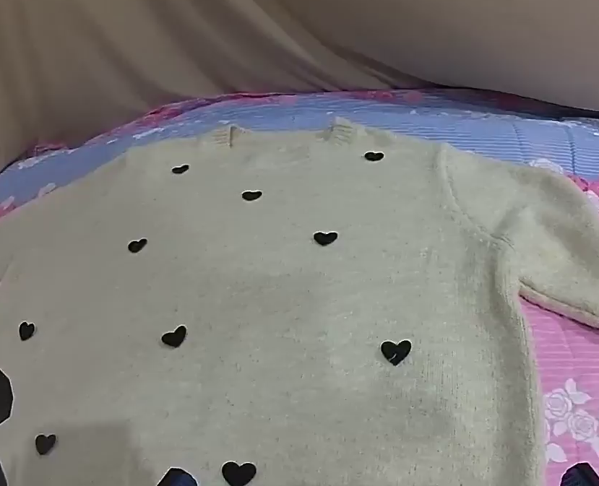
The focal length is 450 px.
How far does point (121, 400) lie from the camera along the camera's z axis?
0.278 metres

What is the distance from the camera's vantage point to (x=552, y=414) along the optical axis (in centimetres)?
22.8

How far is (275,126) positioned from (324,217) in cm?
22.8

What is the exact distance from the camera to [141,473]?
23.4 cm

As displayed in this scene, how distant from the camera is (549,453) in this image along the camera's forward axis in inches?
8.23

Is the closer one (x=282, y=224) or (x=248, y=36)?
(x=282, y=224)

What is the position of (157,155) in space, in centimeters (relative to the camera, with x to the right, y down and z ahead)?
(-17.9, -11.6, 54.1)

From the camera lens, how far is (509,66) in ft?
1.732

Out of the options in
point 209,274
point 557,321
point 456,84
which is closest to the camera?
point 557,321

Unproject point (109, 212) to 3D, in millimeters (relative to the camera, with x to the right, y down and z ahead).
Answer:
(-214, -43, 473)

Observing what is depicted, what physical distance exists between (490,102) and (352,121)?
242 millimetres

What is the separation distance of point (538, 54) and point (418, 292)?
1.311ft

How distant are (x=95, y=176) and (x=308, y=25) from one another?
1.160 feet

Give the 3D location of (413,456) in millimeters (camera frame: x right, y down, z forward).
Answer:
(61, 115, 217)

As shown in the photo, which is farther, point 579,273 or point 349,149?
point 349,149

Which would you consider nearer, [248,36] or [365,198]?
[365,198]

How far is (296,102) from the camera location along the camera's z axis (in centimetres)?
67.7

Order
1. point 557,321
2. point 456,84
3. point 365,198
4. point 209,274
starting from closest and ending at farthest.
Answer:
point 557,321 < point 209,274 < point 365,198 < point 456,84

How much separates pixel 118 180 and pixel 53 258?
0.443 feet

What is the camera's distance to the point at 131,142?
64.1 cm

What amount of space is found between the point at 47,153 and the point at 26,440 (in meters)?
0.666

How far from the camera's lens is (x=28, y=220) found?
509 mm

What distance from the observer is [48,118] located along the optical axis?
75.4 cm
